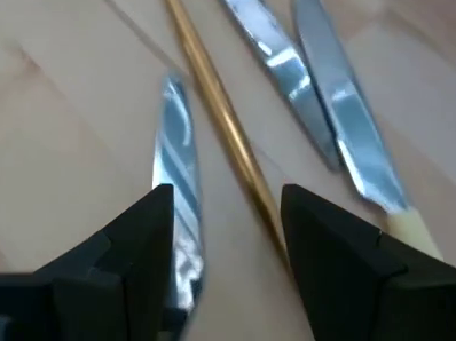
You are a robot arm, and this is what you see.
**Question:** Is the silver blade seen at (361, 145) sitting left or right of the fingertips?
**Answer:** right

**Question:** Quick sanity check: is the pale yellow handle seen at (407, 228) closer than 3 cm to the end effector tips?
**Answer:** No

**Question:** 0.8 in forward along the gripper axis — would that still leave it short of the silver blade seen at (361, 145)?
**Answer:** Yes

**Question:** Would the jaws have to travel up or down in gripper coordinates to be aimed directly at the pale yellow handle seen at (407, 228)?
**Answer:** Down

